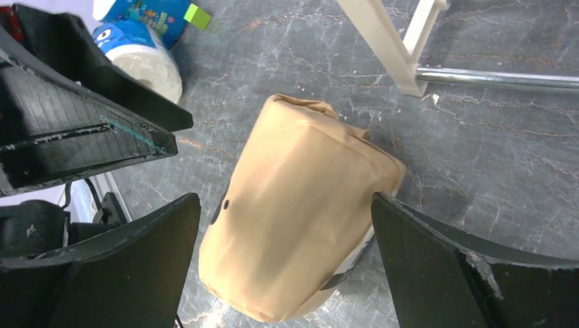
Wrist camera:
[request] In the displayed image, does the small green cube at pixel (198, 17) lie down or up relative to the tan roll at pixel (288, 235)?
(A) up (B) down
[reply] A
[request] In the picture, is the small green cube at pixel (198, 17) further left or further right than the tan roll at pixel (288, 235)?
(A) left (B) right
[reply] A
[request] If the tan roll at pixel (288, 235) stays put, does the small green cube at pixel (198, 17) need a nudge closer to the camera or farther from the camera to meet it?
(A) closer (B) farther
[reply] A
